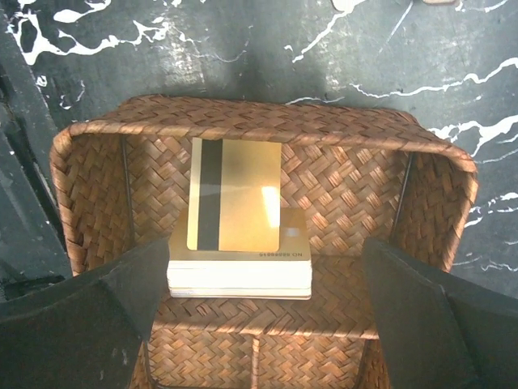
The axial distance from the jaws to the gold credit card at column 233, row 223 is 39 millimetres.
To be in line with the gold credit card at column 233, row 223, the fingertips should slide 12 millimetres to the left.
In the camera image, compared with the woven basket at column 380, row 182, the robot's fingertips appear lower.
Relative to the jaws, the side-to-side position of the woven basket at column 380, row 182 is 84 millimetres to the right.
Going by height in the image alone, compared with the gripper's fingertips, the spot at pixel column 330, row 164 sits higher.
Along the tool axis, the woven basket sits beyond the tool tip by 76 millimetres.
